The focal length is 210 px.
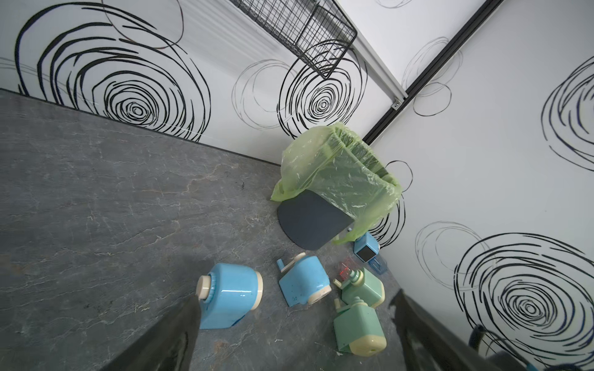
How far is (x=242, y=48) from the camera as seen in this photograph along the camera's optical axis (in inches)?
18.51

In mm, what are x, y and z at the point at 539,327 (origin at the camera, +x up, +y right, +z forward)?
(-327, 610, 516)

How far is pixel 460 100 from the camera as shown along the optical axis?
69.1 cm

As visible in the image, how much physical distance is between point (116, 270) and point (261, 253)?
0.23 meters

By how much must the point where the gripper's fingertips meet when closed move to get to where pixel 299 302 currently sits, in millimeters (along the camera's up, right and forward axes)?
(-143, 7, 277)

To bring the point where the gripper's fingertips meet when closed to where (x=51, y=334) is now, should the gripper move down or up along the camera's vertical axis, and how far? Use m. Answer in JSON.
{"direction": "down", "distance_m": 0.087}

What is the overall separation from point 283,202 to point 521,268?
65.1 centimetres

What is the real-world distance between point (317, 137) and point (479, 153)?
554mm

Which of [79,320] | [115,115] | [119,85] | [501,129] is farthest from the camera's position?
[501,129]

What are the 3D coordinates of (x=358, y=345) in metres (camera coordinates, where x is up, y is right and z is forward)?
(-0.258, 0.111, 0.361)

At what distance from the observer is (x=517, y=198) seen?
568 mm

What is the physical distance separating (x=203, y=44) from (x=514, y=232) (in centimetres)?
89.5

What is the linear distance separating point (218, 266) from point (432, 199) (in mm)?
723

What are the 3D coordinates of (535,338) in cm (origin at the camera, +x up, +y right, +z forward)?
(-35.2, 60.3, 51.7)

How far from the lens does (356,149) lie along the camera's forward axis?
0.55 metres

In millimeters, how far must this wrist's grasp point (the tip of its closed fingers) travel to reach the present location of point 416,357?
50

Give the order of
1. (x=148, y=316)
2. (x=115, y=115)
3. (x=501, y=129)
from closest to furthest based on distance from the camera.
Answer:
(x=148, y=316) → (x=115, y=115) → (x=501, y=129)

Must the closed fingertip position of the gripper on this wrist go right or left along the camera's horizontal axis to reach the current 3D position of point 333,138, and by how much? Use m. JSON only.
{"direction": "right", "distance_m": 0.076}

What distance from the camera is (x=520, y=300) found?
21.34 inches

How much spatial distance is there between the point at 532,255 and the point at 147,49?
100.4 cm

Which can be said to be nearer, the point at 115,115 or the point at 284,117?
the point at 115,115

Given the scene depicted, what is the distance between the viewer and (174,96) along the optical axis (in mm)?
481

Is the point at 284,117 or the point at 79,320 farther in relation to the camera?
the point at 284,117

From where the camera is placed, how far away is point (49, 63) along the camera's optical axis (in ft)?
1.17

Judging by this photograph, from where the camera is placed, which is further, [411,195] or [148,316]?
[411,195]

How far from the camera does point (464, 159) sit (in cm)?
66.2

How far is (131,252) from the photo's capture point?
29.3 centimetres
